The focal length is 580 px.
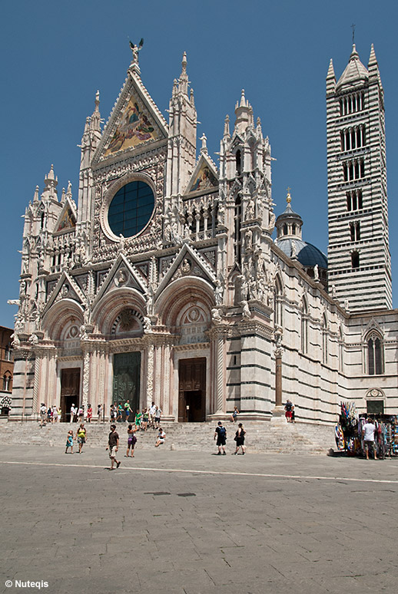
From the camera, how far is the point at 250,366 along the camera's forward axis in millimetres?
26984

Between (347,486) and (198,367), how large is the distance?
18354 millimetres

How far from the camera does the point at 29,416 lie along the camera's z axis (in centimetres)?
3509

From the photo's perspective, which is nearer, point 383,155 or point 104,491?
point 104,491

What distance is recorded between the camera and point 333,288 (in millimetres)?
46562

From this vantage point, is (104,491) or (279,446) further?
(279,446)

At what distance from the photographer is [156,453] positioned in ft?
70.8

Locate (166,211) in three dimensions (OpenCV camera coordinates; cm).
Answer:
(-181, -476, 3216)

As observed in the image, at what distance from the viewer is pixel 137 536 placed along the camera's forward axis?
6.96 meters

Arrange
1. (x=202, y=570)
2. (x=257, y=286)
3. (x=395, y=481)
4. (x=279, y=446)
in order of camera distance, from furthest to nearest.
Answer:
1. (x=257, y=286)
2. (x=279, y=446)
3. (x=395, y=481)
4. (x=202, y=570)

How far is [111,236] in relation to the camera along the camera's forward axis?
34.9 meters

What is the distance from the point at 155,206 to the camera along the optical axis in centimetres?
3331

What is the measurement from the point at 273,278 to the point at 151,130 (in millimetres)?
12343

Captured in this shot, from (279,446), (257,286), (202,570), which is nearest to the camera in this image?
(202,570)

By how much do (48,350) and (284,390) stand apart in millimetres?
14437

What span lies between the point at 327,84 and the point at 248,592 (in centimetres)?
5246

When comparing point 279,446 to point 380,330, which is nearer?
point 279,446

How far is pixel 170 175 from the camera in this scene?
32.9 m

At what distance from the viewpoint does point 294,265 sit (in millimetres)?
35000

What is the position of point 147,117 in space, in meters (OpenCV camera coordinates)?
(-3.13, -11.05, 35.50)

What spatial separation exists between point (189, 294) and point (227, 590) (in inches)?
1016

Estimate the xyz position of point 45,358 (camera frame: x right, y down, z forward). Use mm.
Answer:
(-9394, 3791, 35469)

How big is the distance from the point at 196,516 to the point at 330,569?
3041mm
